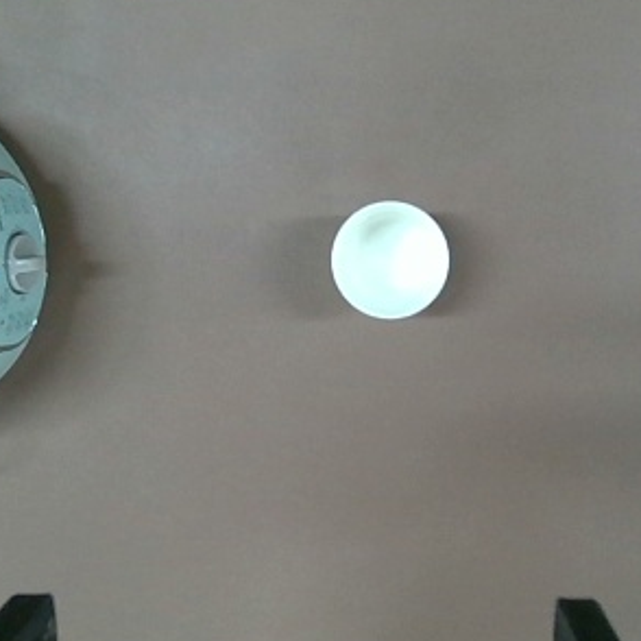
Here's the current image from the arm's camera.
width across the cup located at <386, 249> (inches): 3.0
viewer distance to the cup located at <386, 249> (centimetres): 56.6
